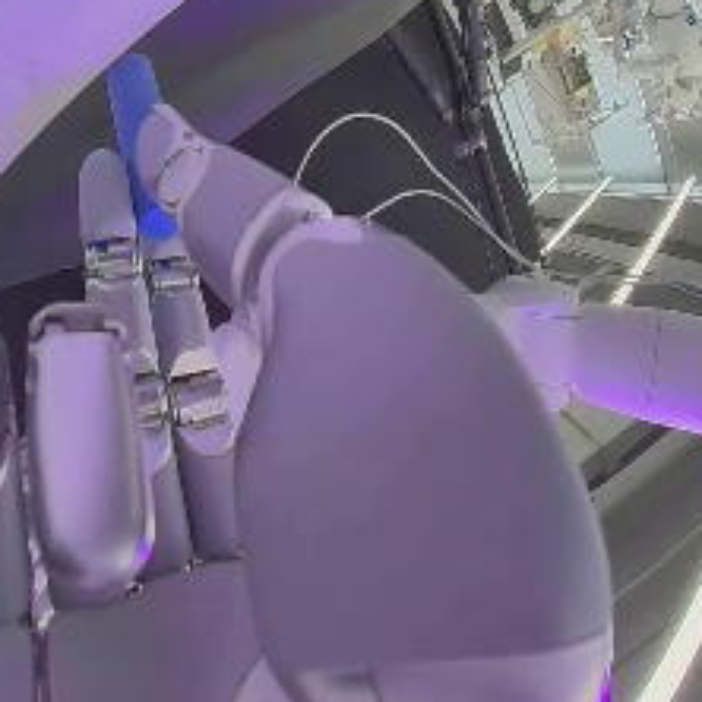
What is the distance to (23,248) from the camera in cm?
37.7

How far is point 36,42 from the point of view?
13.7cm

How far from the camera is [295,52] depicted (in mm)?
429

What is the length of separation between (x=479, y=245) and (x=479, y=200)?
6.2 cm

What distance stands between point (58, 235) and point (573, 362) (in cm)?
61.2

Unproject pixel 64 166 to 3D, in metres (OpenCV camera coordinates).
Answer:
(-0.234, -0.122, 0.286)

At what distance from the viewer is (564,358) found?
0.44 meters

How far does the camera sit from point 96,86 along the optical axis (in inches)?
8.61

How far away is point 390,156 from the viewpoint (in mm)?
662

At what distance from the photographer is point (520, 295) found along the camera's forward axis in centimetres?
44.8

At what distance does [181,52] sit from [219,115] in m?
0.21

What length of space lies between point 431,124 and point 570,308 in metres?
0.36

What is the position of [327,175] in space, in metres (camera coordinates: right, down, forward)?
(-0.034, -0.219, 0.647)

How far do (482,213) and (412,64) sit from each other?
0.23m

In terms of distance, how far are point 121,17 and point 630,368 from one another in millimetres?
478

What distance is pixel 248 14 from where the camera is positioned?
27.5cm

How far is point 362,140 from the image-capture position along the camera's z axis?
64.6cm

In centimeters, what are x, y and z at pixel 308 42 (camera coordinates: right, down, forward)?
(-3.9, -27.3, 42.3)
